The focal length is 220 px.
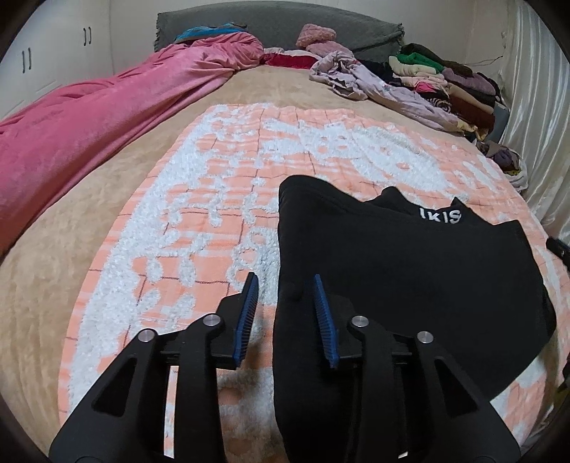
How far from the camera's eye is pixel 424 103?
629 mm

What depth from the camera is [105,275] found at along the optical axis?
15.3 centimetres

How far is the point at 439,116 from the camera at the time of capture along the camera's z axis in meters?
0.587

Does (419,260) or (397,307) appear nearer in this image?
(397,307)

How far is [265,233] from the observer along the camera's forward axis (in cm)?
20.4

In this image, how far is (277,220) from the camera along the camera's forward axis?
216 mm

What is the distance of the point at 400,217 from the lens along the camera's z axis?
0.194 meters

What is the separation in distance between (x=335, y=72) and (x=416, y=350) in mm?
1060

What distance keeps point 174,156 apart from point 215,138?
0.082 metres

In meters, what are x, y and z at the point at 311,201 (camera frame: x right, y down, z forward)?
(0.021, -0.020, 0.172)

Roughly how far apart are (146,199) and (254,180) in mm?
136

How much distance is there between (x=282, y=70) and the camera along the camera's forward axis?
102.8 cm

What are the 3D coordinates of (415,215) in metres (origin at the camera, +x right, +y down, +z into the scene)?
(0.149, -0.013, 0.219)

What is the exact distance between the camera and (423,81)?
1066mm

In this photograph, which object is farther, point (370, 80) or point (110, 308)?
point (370, 80)

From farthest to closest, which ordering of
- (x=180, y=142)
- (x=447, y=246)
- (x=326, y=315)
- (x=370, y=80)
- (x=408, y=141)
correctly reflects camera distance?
(x=370, y=80) > (x=408, y=141) > (x=180, y=142) > (x=447, y=246) > (x=326, y=315)

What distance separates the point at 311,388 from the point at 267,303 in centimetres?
8.0

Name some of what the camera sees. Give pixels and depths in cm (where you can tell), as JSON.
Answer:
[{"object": "orange-and-white blanket", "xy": [221, 185], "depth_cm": 24.9}, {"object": "small black garment", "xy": [410, 264], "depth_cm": 15.8}, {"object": "pink duvet", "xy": [107, 114]}]
